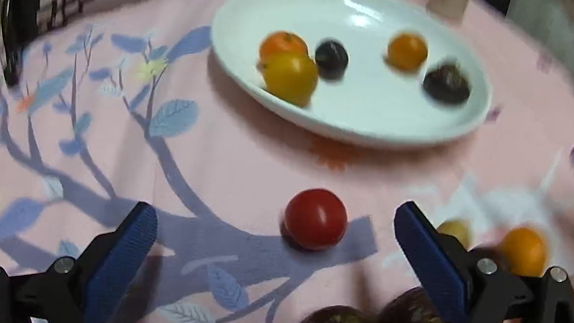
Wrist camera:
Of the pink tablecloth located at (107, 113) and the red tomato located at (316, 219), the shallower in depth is the red tomato.
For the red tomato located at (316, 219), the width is 3.3cm.
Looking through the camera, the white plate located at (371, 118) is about 21.2cm away.
